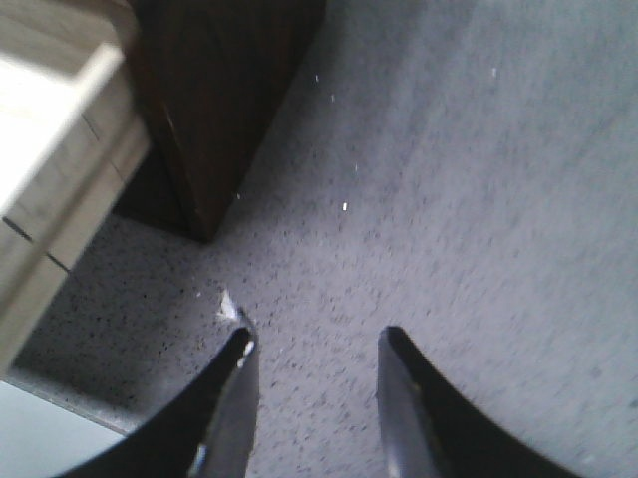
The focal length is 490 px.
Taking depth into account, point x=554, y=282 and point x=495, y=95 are 17.4 cm apart.
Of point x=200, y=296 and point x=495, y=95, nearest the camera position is point x=200, y=296.
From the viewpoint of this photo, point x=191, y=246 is 34.9 cm away.
